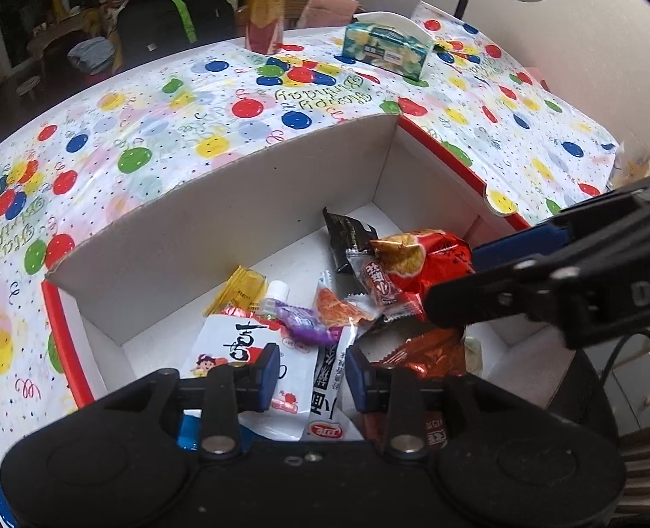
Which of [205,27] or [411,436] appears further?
[205,27]

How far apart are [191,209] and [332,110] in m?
0.306

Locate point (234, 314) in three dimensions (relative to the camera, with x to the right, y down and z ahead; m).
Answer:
(-0.057, 0.032, 0.194)

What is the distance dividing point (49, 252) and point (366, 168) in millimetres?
332

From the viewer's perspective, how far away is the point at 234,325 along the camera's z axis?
183 millimetres

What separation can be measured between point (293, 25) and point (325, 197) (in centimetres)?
94.3

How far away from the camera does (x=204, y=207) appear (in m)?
0.186

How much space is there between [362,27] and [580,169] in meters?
0.501

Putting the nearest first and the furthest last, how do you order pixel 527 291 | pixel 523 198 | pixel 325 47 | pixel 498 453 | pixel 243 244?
pixel 498 453, pixel 527 291, pixel 243 244, pixel 523 198, pixel 325 47

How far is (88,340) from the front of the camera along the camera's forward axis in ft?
0.478

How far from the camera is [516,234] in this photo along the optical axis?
157mm

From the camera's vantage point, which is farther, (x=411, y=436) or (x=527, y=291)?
(x=527, y=291)

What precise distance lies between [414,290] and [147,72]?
588 mm

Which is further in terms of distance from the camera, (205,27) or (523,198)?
(205,27)

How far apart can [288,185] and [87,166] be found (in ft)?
0.966

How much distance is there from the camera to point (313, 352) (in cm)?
18.2

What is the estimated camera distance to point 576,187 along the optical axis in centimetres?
43.4

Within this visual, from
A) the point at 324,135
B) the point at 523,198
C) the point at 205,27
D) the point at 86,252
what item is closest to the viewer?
the point at 86,252

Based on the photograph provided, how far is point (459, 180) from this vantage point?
221mm

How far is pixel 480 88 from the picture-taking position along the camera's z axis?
547 millimetres

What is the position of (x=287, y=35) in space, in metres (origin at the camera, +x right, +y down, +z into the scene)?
(-0.078, -0.512, 0.581)

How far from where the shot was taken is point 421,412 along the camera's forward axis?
2.81 inches

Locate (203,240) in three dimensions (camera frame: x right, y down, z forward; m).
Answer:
(-0.081, -0.016, 0.204)
